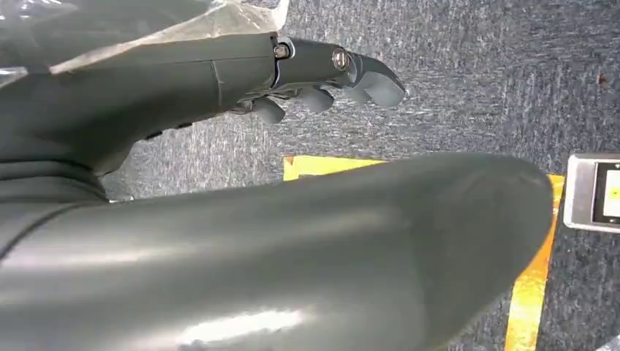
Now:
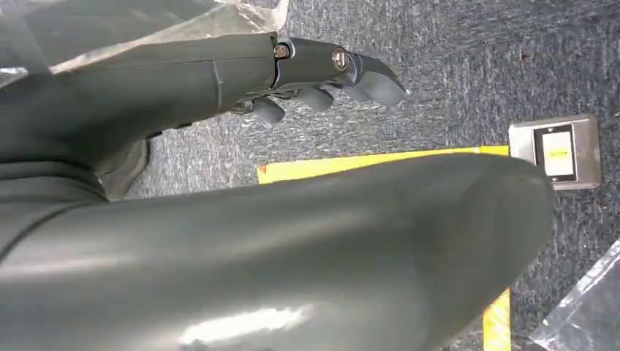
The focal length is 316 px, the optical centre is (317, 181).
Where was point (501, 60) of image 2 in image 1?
[573, 81]
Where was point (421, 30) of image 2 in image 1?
[486, 35]
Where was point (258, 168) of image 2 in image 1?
[285, 158]
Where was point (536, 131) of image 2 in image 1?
[600, 165]
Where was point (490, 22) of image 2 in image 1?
[568, 36]
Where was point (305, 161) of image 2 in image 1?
[335, 158]
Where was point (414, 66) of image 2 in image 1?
[472, 75]
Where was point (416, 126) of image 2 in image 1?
[463, 140]
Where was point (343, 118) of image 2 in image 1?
[384, 119]
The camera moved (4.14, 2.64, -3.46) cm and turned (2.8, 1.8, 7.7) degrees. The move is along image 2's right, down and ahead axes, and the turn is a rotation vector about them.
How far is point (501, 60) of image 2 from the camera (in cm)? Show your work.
Same point in image 1: (573, 81)
Lens distortion: small
Without the rotation = (573, 81) rotated by (-2.8, -1.8, -7.7) degrees = (539, 69)
Shift in x = 539 - 501 = 38 px
Pixels from centre = 539 - 317 = 222 px
Depth = (focal length * move right - pixels from centre * move ahead) / shift = (316 * 4.14 - 222 * (-3.46)) / 38 = (1308.24 - (-768.12)) / 38 = 2076.36 / 38 = 54.6 cm
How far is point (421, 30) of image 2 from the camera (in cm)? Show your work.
Same point in image 1: (486, 35)
Lens distortion: small
Without the rotation = (486, 35) rotated by (-2.8, -1.8, -7.7) degrees = (451, 36)
Shift in x = 451 - 421 = 30 px
Pixels from centre = 451 - 317 = 134 px
Depth = (focal length * move right - pixels from centre * move ahead) / shift = (316 * 4.14 - 134 * (-3.46)) / 30 = (1308.24 - (-463.64)) / 30 = 1771.88 / 30 = 59.1 cm
